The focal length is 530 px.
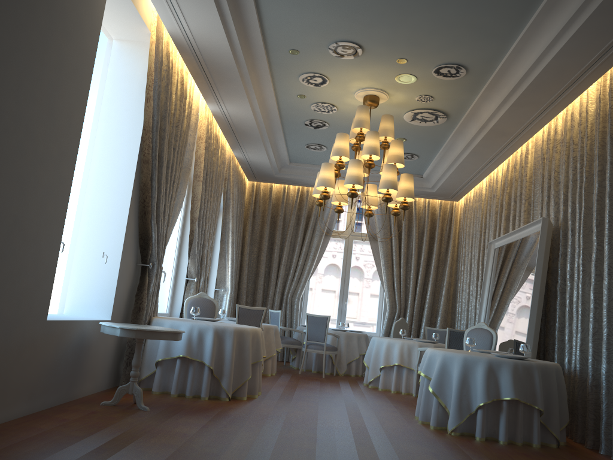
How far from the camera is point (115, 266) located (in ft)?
19.4

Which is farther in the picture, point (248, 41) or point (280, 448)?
point (248, 41)

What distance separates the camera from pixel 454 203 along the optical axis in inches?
490

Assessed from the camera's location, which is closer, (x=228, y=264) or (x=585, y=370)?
(x=585, y=370)

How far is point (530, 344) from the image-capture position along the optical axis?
6552mm

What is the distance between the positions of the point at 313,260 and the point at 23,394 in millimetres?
8303

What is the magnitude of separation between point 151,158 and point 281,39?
6.98 feet

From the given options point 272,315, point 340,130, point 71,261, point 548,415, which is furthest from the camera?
point 272,315

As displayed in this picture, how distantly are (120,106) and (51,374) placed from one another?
10.3 feet

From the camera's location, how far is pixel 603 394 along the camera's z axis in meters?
5.44

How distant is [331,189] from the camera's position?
289 inches

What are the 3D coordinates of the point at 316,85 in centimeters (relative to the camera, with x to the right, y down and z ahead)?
(14, -207, 759)

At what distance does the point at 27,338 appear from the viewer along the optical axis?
166 inches

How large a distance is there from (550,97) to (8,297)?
6289 millimetres

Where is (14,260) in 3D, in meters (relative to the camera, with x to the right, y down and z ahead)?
(-2.16, 0.22, 3.94)

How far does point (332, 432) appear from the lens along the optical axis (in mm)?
4958

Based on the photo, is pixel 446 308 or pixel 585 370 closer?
pixel 585 370

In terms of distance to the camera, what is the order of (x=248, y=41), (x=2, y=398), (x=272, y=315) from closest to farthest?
(x=2, y=398) < (x=248, y=41) < (x=272, y=315)

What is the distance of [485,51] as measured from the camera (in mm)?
6224

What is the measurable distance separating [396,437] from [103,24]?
17.9ft

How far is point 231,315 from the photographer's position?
37.2ft

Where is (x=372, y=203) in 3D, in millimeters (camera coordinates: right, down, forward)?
(992, -390, 7960)

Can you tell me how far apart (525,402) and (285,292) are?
723 cm
